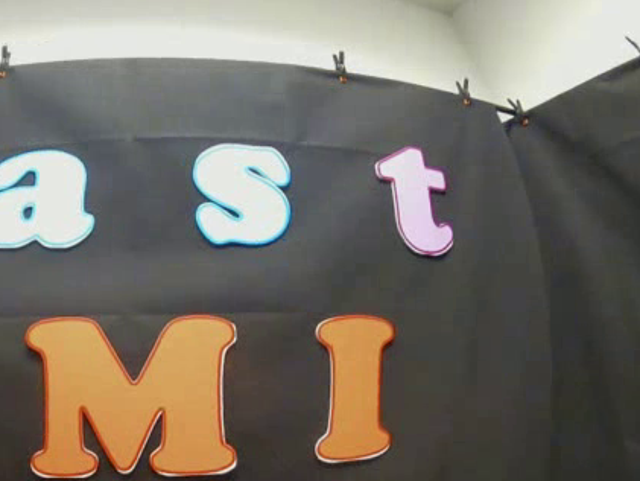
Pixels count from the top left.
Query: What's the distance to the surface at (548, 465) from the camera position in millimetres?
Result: 1016 mm
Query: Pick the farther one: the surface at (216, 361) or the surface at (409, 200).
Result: the surface at (409, 200)
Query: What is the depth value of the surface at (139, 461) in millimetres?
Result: 731 mm
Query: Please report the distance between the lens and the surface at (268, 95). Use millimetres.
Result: 1160 mm
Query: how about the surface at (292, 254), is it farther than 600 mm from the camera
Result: yes
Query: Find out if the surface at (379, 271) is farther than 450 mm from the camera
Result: yes
